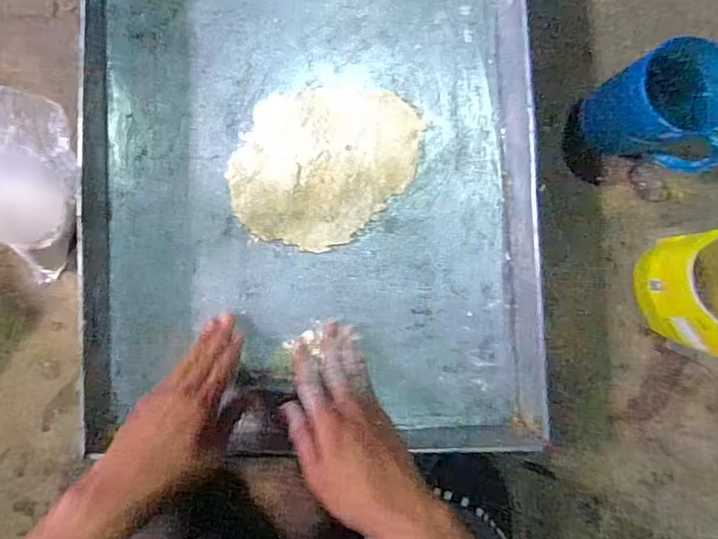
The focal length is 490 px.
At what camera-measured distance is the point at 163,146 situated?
0.461 metres

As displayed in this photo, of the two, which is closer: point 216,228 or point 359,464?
point 359,464

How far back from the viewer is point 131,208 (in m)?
0.460

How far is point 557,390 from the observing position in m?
0.532

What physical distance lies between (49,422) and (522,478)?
17.84 inches

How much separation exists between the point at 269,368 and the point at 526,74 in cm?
36.9

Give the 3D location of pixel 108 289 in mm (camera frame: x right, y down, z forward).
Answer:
(-246, 19, 458)

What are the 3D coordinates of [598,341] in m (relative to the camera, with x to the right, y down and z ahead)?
(0.233, 0.068, 0.525)

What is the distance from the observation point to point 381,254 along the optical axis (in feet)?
1.628

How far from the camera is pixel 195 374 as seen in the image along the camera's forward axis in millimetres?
415

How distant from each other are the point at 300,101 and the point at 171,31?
0.490 ft

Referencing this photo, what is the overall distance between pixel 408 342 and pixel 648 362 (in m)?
0.236

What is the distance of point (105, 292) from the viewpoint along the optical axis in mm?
457

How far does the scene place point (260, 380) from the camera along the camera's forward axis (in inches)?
18.92

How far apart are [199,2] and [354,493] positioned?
1.541 ft

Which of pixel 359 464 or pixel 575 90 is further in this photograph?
pixel 575 90

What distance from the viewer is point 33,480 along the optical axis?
45.7cm

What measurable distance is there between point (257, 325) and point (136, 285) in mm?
126

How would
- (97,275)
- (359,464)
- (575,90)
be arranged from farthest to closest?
(575,90), (97,275), (359,464)

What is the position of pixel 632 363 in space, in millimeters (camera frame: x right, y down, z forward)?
(265, 88, 526)

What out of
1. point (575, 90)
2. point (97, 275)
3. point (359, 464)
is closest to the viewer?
point (359, 464)

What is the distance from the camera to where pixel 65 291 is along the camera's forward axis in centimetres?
46.0

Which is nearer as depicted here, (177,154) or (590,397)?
(177,154)
